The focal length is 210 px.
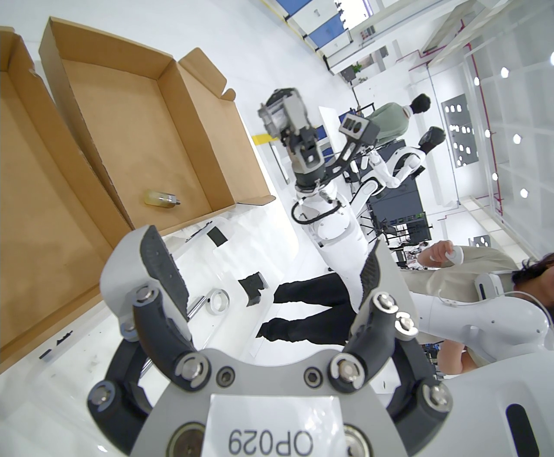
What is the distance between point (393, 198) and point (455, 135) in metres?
3.474

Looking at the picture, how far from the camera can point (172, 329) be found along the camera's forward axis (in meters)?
0.069

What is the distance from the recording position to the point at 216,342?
1.283 feet

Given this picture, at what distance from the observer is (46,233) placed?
0.752 ft

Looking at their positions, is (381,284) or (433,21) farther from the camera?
(433,21)

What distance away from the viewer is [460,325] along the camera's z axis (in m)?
0.415

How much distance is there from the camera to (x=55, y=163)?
248 millimetres

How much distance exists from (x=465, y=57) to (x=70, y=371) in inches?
326.49

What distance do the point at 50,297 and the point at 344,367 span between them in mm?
316

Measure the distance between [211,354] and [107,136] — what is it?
0.395 meters

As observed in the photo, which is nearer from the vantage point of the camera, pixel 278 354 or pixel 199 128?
pixel 199 128

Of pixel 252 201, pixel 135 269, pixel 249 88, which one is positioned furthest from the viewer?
pixel 249 88

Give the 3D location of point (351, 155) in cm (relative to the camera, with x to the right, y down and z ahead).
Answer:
(14.2, -13.6, 35.4)

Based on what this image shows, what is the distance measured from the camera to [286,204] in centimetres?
226.0

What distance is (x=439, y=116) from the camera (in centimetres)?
539.8

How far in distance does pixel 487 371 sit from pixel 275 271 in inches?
18.64

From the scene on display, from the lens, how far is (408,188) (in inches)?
154.08

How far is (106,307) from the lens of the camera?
26.1 cm

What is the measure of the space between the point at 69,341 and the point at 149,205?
215mm

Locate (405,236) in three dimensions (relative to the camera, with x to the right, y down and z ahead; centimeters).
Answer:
(286.5, 6.9, 429.2)

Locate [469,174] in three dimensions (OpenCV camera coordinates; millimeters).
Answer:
(5496, -1625, 5357)

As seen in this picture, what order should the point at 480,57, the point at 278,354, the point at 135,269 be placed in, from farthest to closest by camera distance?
the point at 480,57 → the point at 278,354 → the point at 135,269

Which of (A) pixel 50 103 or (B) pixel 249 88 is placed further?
(B) pixel 249 88
